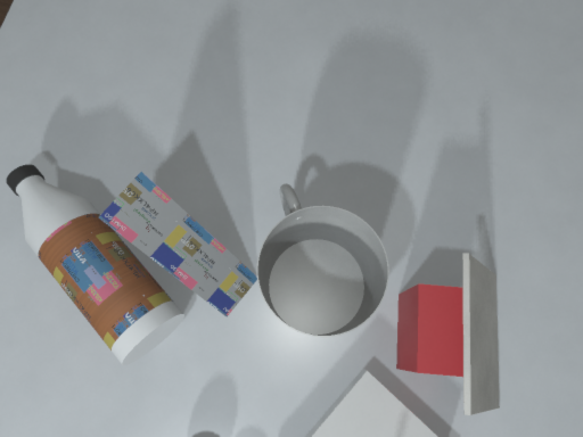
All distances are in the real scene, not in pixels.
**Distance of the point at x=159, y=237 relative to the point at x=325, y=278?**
159 millimetres

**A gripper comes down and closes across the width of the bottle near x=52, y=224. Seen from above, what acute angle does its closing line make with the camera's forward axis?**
48°

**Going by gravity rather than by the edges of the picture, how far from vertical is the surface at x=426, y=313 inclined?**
90°

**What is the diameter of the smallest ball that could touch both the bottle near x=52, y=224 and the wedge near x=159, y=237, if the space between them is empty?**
7 millimetres

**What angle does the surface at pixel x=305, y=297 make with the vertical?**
90°

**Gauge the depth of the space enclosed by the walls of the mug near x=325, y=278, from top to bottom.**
100 millimetres

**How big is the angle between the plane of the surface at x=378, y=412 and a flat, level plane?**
0°

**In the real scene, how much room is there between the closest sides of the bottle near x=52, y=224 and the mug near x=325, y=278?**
76 millimetres

